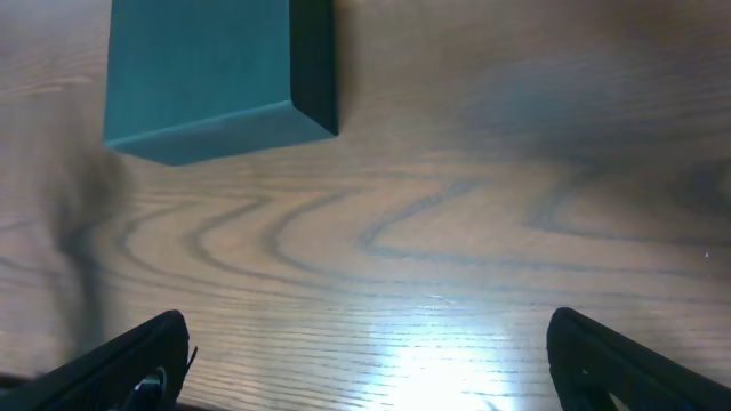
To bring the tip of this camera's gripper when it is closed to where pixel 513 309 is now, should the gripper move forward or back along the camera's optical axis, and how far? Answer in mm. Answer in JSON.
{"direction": "forward", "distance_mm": 175}

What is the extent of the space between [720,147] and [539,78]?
12.1 centimetres

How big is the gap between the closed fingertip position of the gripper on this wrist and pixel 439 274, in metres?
0.208

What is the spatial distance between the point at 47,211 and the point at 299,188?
38.6 centimetres

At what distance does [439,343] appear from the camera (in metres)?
0.286

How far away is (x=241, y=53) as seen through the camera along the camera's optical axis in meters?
0.288

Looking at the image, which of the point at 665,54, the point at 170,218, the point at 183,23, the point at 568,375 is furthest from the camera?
the point at 170,218

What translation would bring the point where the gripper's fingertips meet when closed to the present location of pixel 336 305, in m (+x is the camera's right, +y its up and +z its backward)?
(-0.022, -0.053, -0.226)

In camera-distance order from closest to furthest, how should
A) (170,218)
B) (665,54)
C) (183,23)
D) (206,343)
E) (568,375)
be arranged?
(568,375), (665,54), (183,23), (206,343), (170,218)

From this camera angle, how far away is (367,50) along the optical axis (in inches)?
13.41

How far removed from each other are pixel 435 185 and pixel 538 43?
135mm

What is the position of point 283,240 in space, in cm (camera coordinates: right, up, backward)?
(-7.3, -3.4, -34.8)

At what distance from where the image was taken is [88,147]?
47.2 cm

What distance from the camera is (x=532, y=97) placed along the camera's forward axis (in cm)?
28.3

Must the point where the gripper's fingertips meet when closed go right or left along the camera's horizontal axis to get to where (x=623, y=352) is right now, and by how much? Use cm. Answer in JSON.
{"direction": "right", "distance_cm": 5.0}

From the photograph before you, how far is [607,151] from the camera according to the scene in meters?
0.260

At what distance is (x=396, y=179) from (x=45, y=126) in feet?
1.707

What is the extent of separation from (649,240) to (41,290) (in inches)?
25.62

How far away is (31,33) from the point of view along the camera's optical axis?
55.5 cm

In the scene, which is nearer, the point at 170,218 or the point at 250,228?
the point at 250,228

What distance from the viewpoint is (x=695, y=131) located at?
243 mm

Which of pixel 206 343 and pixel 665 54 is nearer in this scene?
pixel 665 54

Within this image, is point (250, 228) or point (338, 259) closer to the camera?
point (338, 259)

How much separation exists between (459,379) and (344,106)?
248 mm

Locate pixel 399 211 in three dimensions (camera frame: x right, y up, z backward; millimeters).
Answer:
(31, -6, -311)

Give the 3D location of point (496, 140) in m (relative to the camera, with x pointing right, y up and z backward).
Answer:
(0.105, 0.049, -0.289)

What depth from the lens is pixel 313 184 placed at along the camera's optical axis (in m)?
0.344
